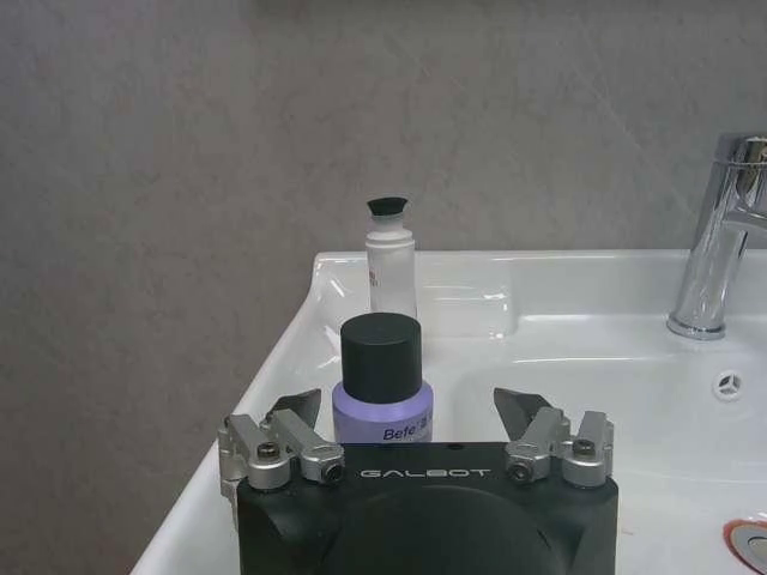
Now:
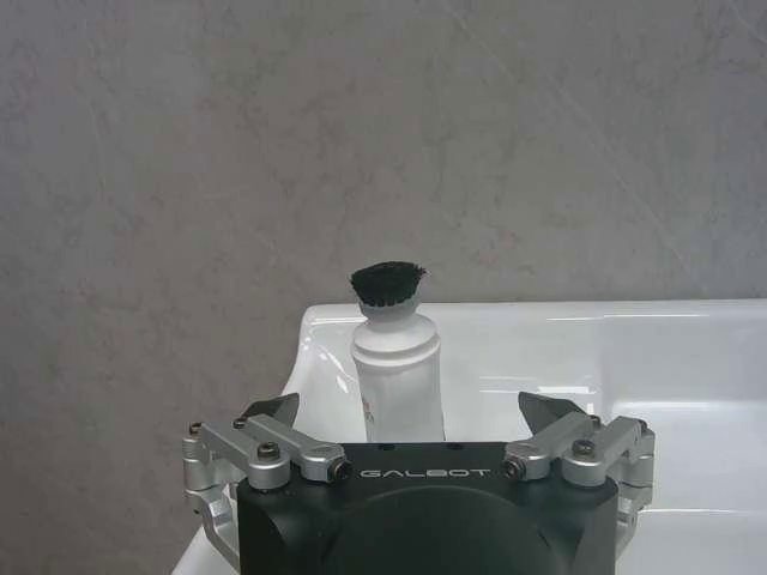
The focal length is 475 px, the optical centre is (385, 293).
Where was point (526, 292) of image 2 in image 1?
[465, 244]
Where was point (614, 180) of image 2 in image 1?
[517, 170]
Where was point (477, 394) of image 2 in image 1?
[433, 305]
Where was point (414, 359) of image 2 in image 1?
[402, 245]
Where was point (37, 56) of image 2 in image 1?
[138, 73]
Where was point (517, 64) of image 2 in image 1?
[458, 96]
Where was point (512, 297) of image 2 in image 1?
[455, 247]
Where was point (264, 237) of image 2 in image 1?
[288, 203]
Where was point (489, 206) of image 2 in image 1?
[441, 185]
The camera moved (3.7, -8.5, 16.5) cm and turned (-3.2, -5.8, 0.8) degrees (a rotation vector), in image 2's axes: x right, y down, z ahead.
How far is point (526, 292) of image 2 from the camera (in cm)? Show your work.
In image 1: (465, 244)
Lens distortion: small
Corrected for the turn = (465, 244) rotated by (3.2, 5.8, -0.8) degrees = (515, 214)
Parallax in y = 214 - 292 = -78 px
Pixels from centre = 214 - 293 = -79 px
Depth = (focal length * move down - pixels from centre * move ahead) / parallax = (475 * (-8.5) - (-79) * 16.5) / (-78) = (-4037.5 - (-1303.5)) / (-78) = -2734 / (-78) = 35.1 cm
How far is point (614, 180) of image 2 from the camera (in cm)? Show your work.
In image 1: (517, 170)
Lens distortion: small
Corrected for the turn = (517, 170) rotated by (3.2, 5.8, -0.8) degrees = (571, 134)
Parallax in y = 134 - 180 = -46 px
Pixels from centre = 134 - 293 = -159 px
Depth = (focal length * move down - pixels from centre * move ahead) / parallax = (475 * (-8.5) - (-159) * 16.5) / (-46) = (-4037.5 - (-2623.5)) / (-46) = -1414 / (-46) = 30.7 cm
